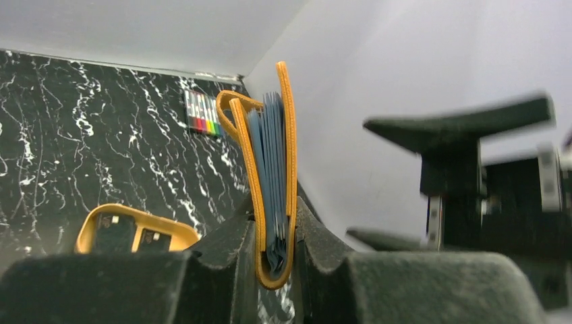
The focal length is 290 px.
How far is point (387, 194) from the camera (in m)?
0.777
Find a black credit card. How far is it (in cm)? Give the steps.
Location: (154, 242)
Endpoints: (140, 239), (168, 247)
Apparent size = sqrt((168 - 140)**2 + (247 - 239)**2) = 29 px
Physical size ~ 5.0 cm
Depth = focal length * physical size / apparent size = 290 * 5.0 / 29 = 50.0 cm
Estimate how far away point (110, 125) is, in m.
0.600
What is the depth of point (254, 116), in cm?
10.9
